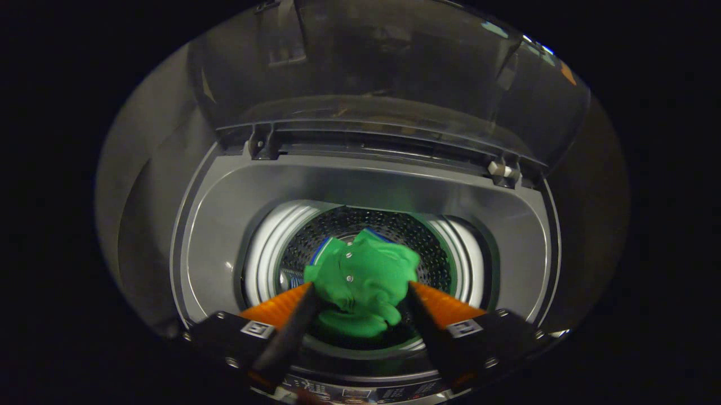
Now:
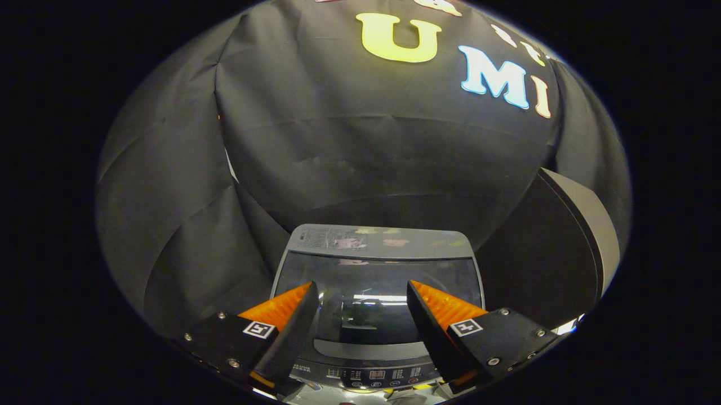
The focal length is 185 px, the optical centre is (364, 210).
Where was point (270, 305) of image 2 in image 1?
on the gripper
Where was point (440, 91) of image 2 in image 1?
out of view
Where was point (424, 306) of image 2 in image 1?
on the gripper
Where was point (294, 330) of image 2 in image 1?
on the gripper
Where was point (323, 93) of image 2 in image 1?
out of view
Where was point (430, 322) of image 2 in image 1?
on the gripper
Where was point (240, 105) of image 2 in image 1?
out of view
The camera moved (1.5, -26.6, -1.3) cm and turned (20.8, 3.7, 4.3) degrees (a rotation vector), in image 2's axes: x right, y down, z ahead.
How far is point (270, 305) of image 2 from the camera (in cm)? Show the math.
Match in image 1: it moves with the camera, so can't triangulate
Depth ~ 9.7 cm
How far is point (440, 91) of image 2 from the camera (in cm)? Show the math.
Match in image 1: out of view, so can't triangulate
Depth ~ 36.4 cm
